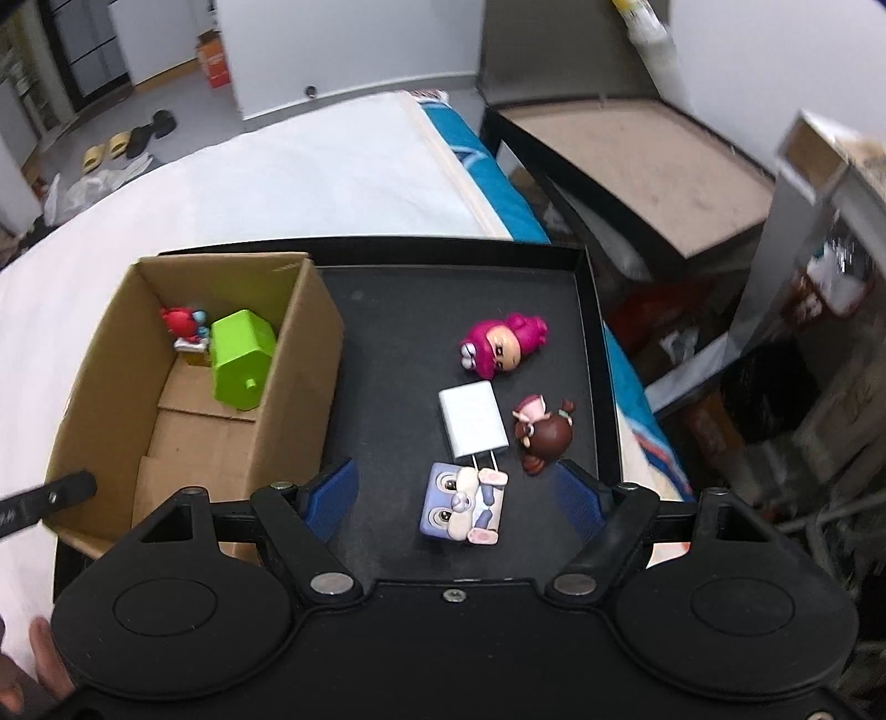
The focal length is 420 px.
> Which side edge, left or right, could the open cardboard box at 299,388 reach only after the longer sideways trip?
right
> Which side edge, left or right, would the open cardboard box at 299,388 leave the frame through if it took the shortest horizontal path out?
left
